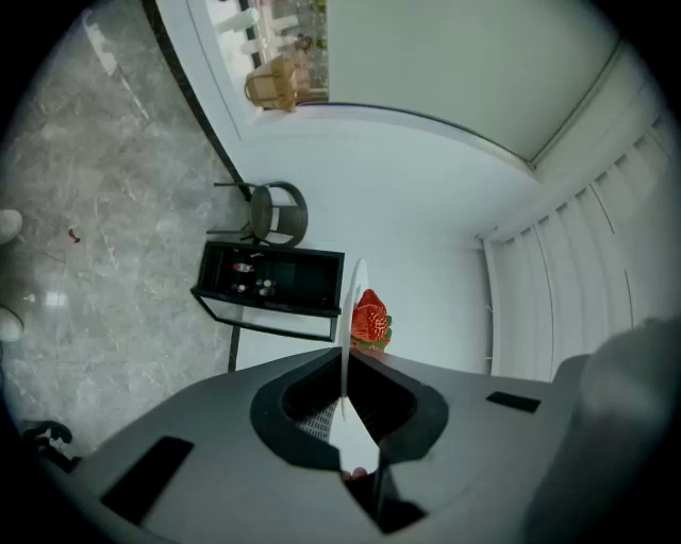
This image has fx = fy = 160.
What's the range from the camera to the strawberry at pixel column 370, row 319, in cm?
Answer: 12 centimetres.
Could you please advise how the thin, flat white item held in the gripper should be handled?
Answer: Gently, without bending it.
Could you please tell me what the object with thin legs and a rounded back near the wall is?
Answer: It is a chair.
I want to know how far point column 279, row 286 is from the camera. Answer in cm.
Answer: 119 centimetres.
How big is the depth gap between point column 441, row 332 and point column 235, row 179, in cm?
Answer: 25 centimetres.
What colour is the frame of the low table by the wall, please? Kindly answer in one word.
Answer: Black
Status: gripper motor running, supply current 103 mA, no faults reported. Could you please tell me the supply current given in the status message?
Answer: 103 mA
